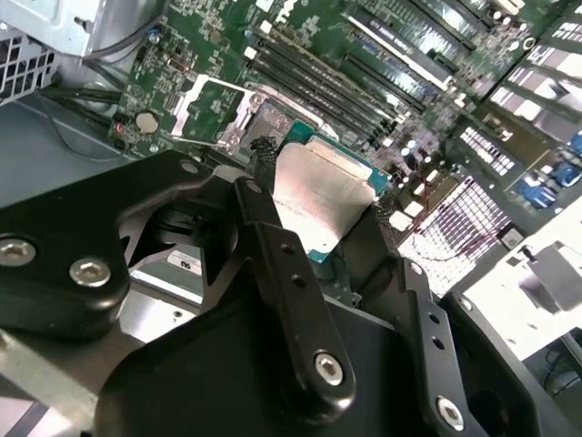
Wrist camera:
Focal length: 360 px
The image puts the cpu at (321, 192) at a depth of 145 mm.
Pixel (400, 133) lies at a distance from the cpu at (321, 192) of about 236 mm.
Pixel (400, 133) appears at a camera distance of 349 mm.
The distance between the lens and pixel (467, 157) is 325 mm.
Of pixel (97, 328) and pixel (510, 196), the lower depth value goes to pixel (97, 328).
